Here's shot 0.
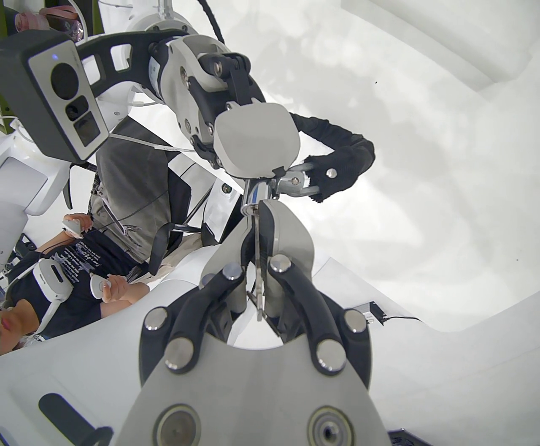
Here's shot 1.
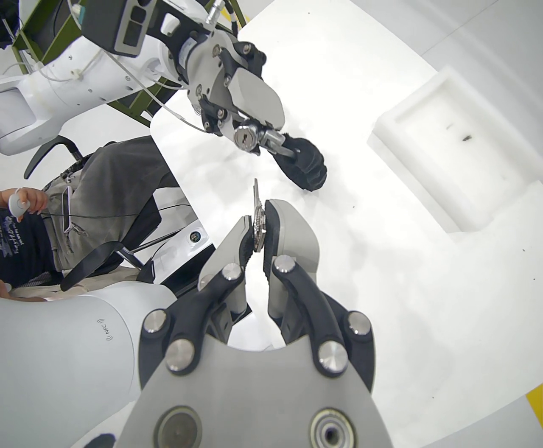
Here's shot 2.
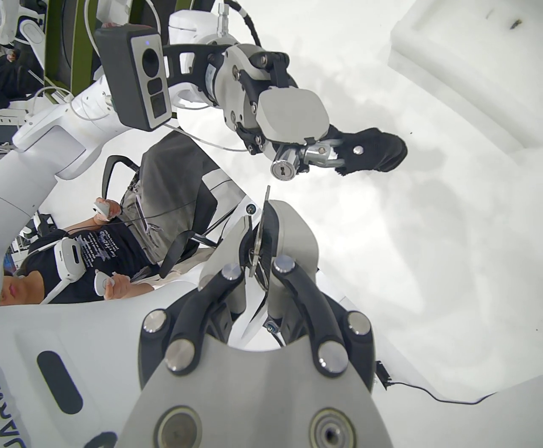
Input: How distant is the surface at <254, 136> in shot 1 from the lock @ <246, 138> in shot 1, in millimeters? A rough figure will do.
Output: Roughly 6 millimeters in a straight line.
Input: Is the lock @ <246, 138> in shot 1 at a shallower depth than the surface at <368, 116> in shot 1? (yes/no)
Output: yes
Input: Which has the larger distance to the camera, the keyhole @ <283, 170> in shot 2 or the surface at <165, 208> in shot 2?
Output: I think the surface at <165, 208> in shot 2.
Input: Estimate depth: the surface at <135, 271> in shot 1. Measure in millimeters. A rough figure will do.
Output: Somewhere near 918 millimeters.
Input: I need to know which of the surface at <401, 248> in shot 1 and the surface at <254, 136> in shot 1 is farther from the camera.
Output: the surface at <401, 248> in shot 1
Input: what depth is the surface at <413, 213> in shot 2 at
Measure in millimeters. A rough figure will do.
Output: About 342 millimeters from the camera.
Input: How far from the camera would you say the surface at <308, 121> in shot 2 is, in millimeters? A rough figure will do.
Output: It's 150 millimeters away.
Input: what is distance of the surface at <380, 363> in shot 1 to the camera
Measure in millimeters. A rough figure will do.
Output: That's 370 millimeters.
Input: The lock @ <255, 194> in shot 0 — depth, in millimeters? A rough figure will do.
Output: It's about 127 millimeters away.
